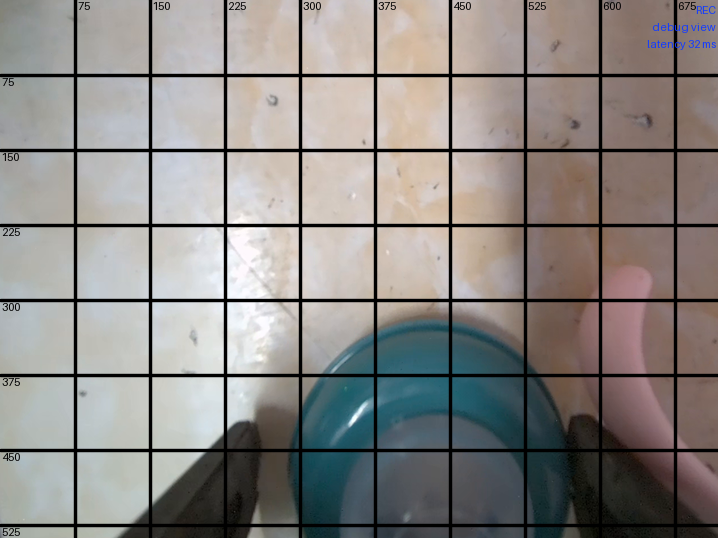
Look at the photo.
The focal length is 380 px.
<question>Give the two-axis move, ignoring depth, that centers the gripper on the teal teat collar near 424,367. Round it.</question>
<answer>right: 0 centimetres and up: 3 centimetres</answer>
